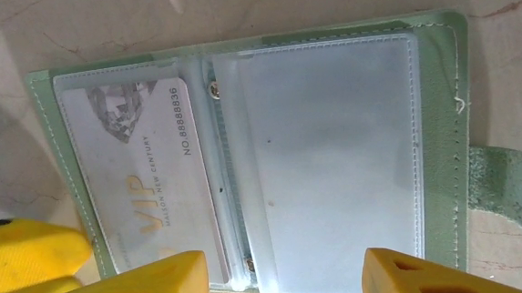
Question: Which sideways direction is away from the grey-white credit card for the gripper, left or right?
Answer: Right

Question: For the sage-green card holder at x=285, y=154 to end up at the grey-white credit card, does it shift right or left?
Answer: Left

